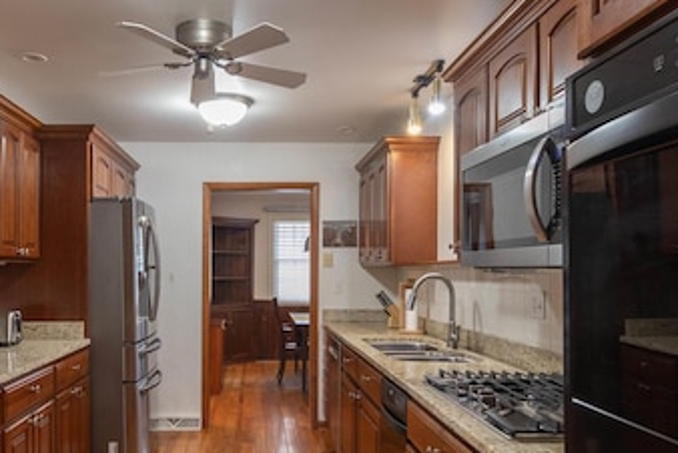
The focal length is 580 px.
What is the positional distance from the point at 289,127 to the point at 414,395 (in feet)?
9.21

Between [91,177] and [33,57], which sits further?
[91,177]

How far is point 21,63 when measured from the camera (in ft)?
9.50

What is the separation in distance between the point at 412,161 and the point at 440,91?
50 centimetres

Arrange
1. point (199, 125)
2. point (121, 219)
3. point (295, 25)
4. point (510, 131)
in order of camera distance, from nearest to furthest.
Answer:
point (510, 131) → point (295, 25) → point (121, 219) → point (199, 125)

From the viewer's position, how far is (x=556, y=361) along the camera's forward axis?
2.48 m

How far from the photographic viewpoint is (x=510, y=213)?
1945mm

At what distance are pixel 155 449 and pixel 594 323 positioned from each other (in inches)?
151

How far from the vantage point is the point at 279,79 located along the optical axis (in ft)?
8.72

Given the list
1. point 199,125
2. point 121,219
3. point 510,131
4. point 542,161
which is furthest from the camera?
point 199,125

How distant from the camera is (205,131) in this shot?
4473mm

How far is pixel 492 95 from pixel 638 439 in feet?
5.60

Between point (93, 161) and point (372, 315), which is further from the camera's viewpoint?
point (372, 315)

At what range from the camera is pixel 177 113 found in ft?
12.9

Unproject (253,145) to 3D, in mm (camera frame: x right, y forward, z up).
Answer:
(-745, 4883, 673)

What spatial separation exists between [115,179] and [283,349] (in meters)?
3.33

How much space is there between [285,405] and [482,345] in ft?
9.68

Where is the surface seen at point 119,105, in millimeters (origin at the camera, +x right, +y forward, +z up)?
(-1452, 3691, 792)

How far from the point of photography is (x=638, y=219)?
88cm

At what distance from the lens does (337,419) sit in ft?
12.4

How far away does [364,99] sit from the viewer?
376 centimetres

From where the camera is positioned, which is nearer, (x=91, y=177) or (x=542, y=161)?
(x=542, y=161)

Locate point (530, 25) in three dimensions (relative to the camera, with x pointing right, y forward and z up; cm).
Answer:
(60, 207, 64)
